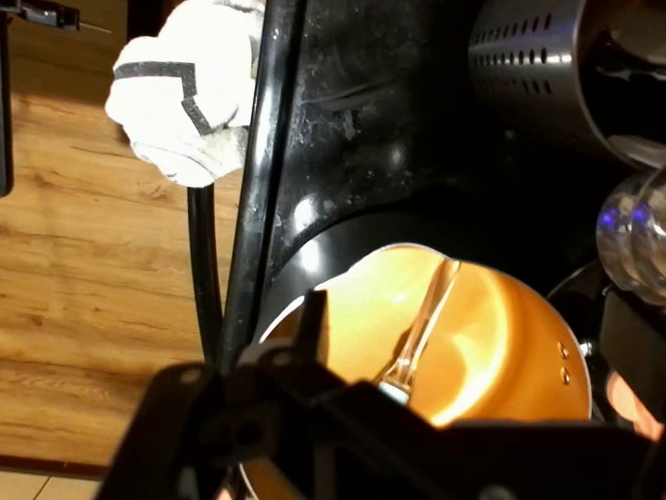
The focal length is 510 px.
Which of the canister seen at (531, 77) or the spot at pixel (145, 217) is the shorter distance from the camera?
the canister seen at (531, 77)

Guess how far the spot at pixel (105, 167) is from the lens.
136.3cm

Camera distance of the spot at pixel (493, 371)?
42.9cm

Measure the canister seen at (531, 77) to the spot at pixel (36, 206), straight line.
142.9cm

